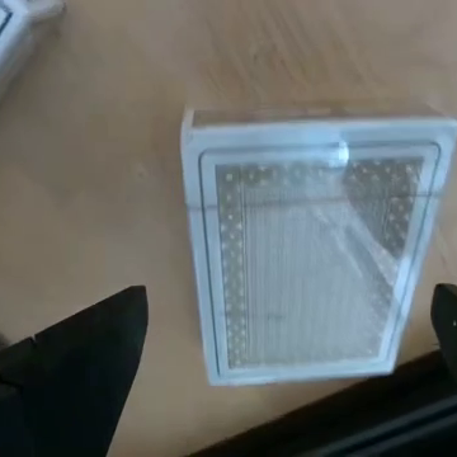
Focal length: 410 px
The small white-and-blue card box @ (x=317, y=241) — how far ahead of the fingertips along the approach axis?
1.4 cm.

